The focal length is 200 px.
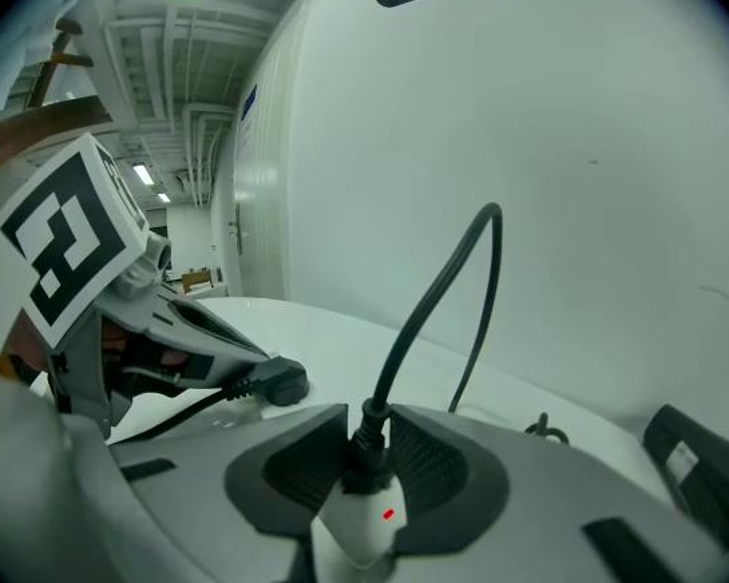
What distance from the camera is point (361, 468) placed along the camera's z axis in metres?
0.089

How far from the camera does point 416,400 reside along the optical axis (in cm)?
19.3

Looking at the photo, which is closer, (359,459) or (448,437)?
(448,437)

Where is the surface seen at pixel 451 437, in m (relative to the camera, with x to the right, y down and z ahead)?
(0.032, 0.053, 0.059)

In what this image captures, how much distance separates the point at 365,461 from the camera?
0.089 meters

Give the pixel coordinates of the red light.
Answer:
(389, 514)

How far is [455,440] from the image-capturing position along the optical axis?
0.057m

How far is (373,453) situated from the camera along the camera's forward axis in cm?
8.9

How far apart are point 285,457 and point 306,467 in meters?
0.016

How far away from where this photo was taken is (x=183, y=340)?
0.093 m

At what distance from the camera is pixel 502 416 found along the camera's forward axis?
16.3 cm

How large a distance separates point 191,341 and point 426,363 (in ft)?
0.844

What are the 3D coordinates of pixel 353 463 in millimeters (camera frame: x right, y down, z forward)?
(-7, 95, 90)

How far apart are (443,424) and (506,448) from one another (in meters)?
0.027

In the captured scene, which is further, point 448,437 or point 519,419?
point 519,419

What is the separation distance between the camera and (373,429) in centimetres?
9.0
